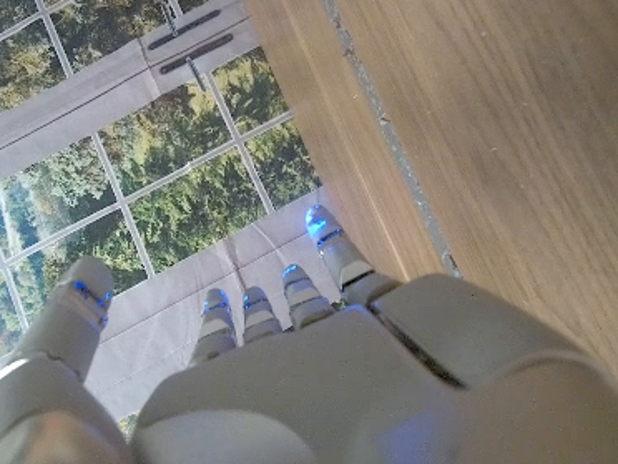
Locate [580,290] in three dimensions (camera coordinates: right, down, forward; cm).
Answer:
(12.5, 2.6, 19.9)

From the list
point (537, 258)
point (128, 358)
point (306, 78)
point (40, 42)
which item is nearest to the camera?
point (537, 258)

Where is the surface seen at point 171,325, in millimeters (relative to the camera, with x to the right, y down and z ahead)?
(-202, 126, 517)

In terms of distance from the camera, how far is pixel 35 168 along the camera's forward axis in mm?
526

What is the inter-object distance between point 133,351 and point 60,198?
0.807 ft

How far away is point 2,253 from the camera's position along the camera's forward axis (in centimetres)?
49.9

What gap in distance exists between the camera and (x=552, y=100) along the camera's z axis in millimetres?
171

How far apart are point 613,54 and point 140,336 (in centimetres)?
53.9

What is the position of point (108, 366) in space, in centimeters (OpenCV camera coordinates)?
(-29.1, 18.0, 49.6)

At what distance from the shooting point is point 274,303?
0.542 metres

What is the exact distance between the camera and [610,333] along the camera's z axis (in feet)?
0.633

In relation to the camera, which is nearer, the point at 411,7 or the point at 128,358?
the point at 411,7

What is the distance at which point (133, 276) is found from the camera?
520 millimetres

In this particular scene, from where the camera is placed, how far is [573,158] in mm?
173

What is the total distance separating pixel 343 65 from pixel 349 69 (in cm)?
1.3

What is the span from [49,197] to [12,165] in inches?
3.16

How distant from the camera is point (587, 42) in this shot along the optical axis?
0.491ft

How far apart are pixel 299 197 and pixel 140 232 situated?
247mm

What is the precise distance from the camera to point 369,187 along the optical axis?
399 millimetres

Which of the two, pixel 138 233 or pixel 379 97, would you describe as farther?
pixel 138 233

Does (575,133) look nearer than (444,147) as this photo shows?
Yes

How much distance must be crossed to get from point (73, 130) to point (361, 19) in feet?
1.593

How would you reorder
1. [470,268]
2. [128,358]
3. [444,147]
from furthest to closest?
1. [128,358]
2. [470,268]
3. [444,147]
